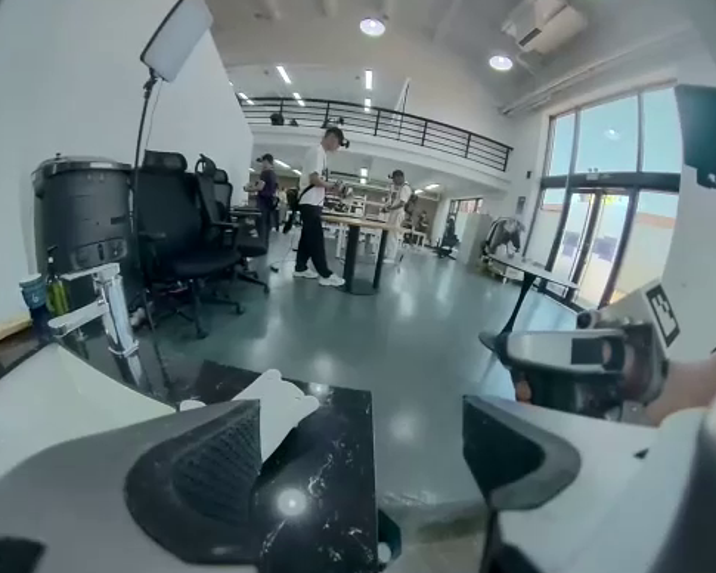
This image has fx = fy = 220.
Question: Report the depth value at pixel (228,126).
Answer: 260 cm.

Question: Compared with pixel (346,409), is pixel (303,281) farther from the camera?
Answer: Yes.

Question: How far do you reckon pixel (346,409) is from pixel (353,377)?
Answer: 90 cm.

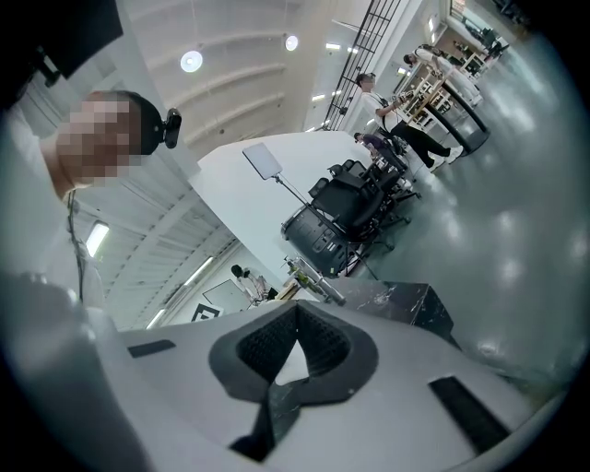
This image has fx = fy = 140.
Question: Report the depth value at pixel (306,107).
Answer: 582 cm.

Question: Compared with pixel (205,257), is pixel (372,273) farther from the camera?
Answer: No.

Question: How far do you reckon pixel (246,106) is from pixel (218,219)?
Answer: 500 cm.

